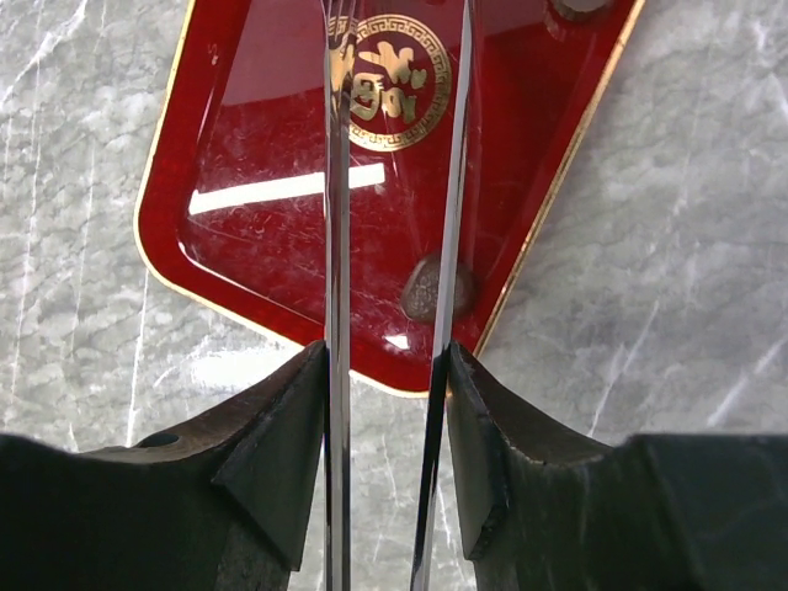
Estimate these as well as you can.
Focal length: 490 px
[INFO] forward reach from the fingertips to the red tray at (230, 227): 9.0 centimeters
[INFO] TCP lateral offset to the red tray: Left 7.8 centimeters
